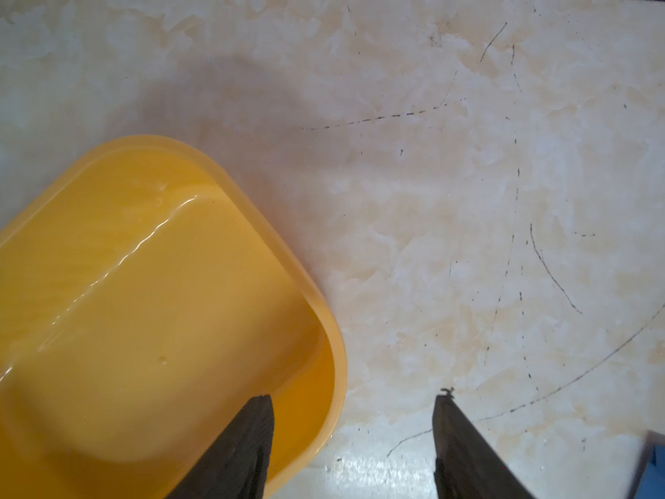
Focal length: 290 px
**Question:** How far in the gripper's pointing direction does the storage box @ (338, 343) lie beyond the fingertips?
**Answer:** That'd be 0.033 m.

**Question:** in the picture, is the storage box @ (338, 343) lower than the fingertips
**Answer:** No.

